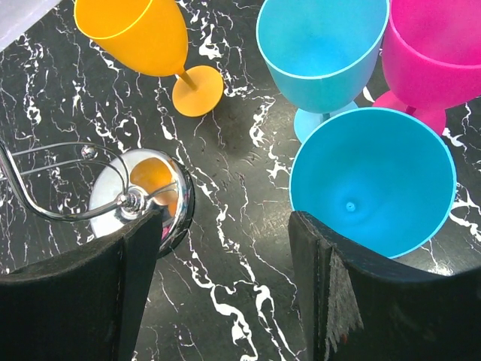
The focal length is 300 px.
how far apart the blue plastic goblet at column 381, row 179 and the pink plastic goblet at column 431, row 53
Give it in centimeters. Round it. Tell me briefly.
roughly 11 cm
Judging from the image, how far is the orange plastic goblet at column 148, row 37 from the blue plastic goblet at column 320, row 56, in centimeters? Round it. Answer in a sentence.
They're about 15 cm apart.
